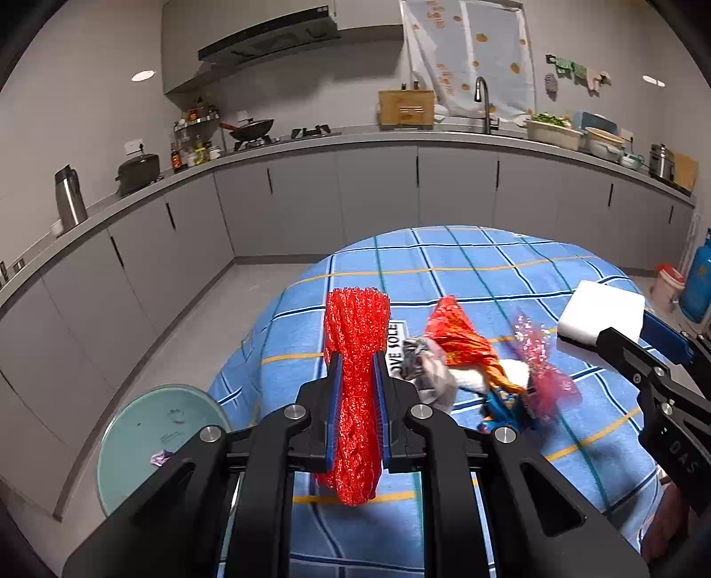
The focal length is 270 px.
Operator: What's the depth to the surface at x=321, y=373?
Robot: Around 26.7 centimetres.
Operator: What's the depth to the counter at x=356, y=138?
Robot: Around 123.5 centimetres.
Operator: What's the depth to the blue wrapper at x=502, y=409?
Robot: Around 19.2 centimetres.
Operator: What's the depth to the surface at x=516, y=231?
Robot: Around 135.3 centimetres.
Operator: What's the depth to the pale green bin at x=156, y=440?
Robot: Around 27.5 centimetres.
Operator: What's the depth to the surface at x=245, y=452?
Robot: Around 6.5 centimetres.
